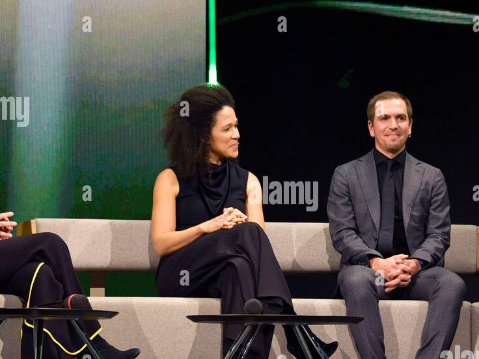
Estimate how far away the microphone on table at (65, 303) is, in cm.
322.5
